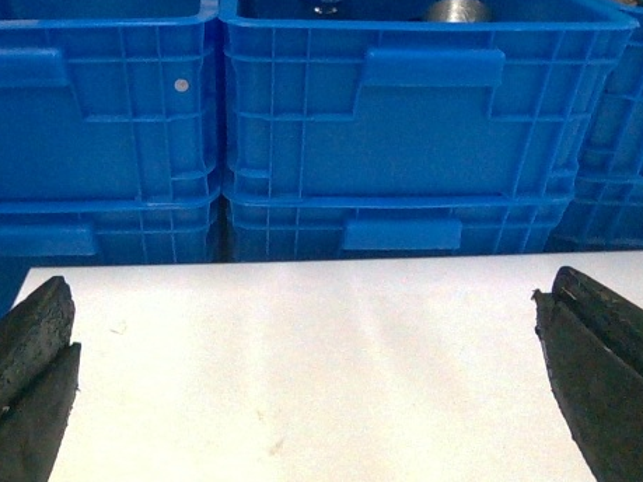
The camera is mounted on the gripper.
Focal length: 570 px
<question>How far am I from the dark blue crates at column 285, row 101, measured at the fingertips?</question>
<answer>0.348 meters.</answer>
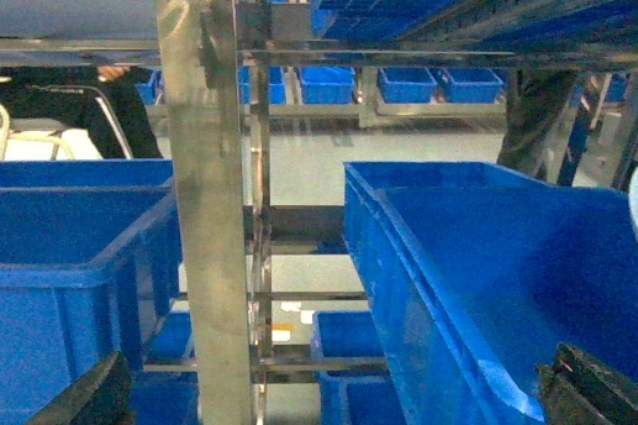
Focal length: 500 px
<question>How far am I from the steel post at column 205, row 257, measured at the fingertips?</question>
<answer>0.207 meters.</answer>
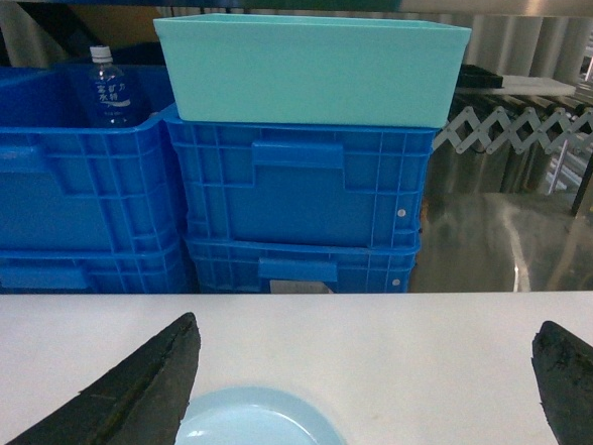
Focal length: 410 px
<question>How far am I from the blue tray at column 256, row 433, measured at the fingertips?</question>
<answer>0.297 meters.</answer>
